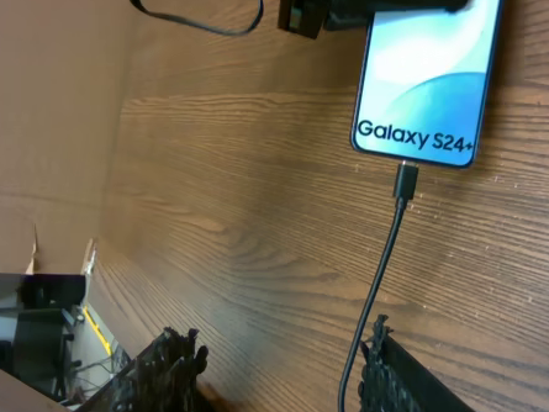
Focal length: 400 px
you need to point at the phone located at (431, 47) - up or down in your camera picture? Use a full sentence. Pointing the TCP at the phone located at (431, 47) means moving it in the image up.
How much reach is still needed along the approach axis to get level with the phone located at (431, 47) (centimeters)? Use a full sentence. Looking down the gripper's axis, the fingertips are behind the phone located at (431, 47) by 18.7 cm.
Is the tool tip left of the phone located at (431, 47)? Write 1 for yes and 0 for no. 1
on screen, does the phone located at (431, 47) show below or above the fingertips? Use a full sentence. In the image, the phone located at (431, 47) is above the fingertips.
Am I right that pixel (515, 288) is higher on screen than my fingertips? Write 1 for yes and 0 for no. 1.
